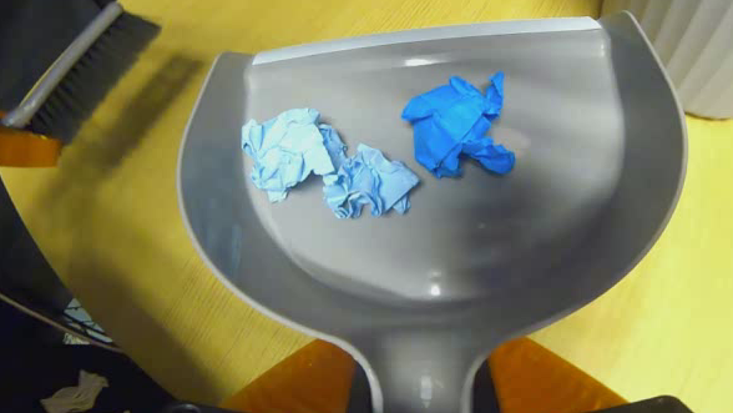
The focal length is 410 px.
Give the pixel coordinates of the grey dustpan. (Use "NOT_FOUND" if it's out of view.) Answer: (574, 238)
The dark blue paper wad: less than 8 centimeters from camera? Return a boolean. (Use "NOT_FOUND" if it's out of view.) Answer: false
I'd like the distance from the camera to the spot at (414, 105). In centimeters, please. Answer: 17.4 centimeters
